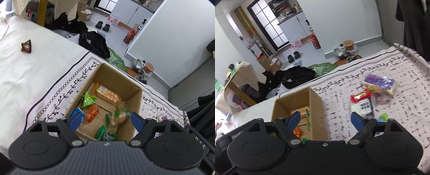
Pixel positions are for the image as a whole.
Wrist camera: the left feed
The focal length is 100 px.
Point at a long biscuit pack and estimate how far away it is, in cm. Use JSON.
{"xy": [107, 94], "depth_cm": 30.2}
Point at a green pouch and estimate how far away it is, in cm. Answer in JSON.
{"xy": [88, 100], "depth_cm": 25.7}
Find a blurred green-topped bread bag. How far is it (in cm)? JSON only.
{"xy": [118, 116], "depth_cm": 25.9}
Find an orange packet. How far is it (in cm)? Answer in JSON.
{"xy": [92, 113], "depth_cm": 25.1}
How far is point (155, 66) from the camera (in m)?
1.229
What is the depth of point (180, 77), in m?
1.144
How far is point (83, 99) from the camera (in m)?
0.249
